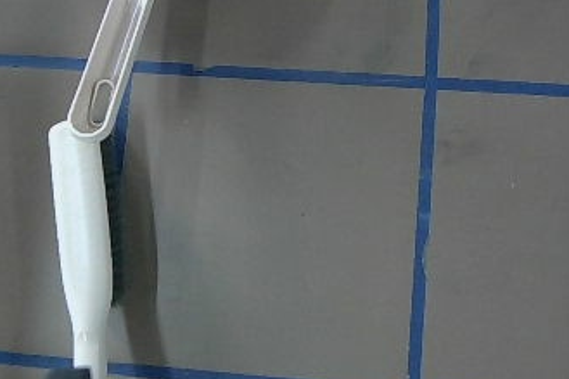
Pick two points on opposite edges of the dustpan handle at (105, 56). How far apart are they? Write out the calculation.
True span: about 3.2 cm
Edge pixels: (90, 52), (133, 66)
Span in the image = sqrt((133 - 90)^2 + (66 - 52)^2) = 45 px
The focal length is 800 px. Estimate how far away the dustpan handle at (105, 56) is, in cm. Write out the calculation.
Depth = focal length * true span / span in the image = 800 * 3.2 / 45 = 56.9 cm
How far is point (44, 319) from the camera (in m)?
0.636
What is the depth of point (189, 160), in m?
0.641
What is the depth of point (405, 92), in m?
0.631
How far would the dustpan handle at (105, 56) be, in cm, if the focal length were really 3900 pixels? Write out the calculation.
Depth = focal length * true span / span in the image = 3900 * 3.2 / 45 = 277.3 cm
